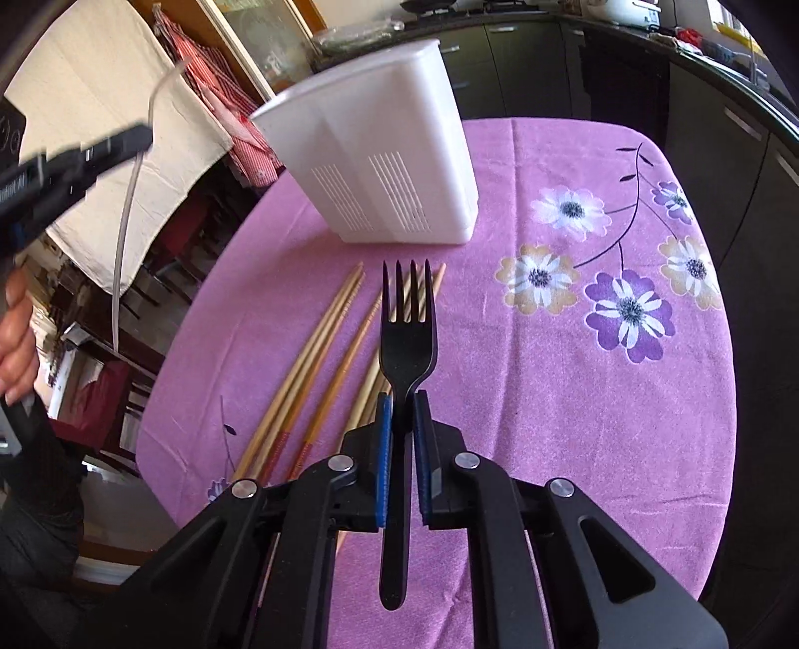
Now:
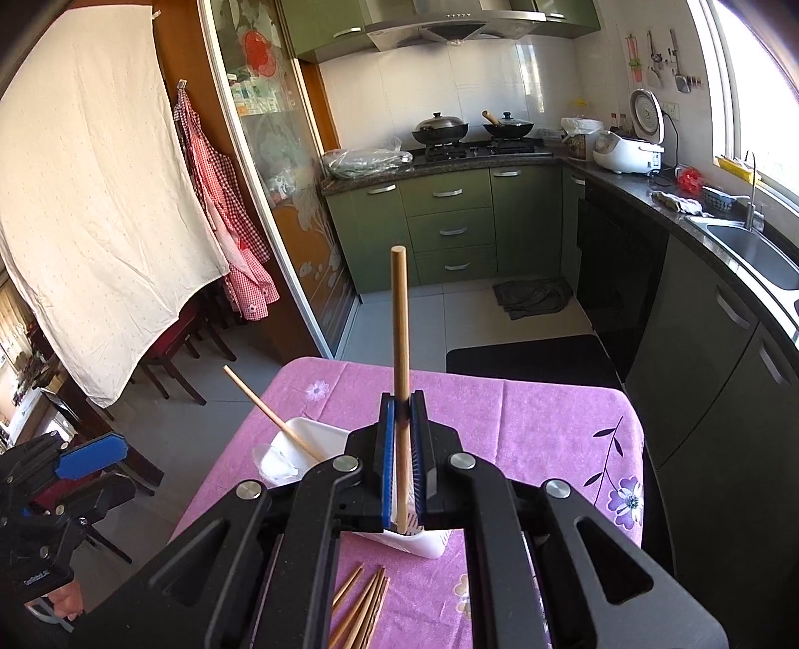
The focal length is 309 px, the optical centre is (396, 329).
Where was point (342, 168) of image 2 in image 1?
[334, 43]
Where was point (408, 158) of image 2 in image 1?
[400, 26]
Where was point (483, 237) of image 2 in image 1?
[488, 89]
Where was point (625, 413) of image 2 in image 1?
[645, 142]
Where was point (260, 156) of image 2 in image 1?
[248, 41]
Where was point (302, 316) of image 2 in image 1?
hidden
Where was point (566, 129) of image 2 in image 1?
out of view
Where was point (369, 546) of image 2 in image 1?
[382, 252]
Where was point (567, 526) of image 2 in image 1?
on the gripper
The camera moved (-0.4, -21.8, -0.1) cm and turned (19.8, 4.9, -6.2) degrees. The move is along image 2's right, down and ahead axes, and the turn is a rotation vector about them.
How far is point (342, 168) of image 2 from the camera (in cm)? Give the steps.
Match in image 1: (334, 43)
Lens distortion: too large to triangulate
Depth by eye ≈ 147.4 cm
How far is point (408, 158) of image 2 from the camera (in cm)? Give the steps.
Match in image 1: (400, 26)
Lens distortion: too large to triangulate
Depth by eye ≈ 150.7 cm
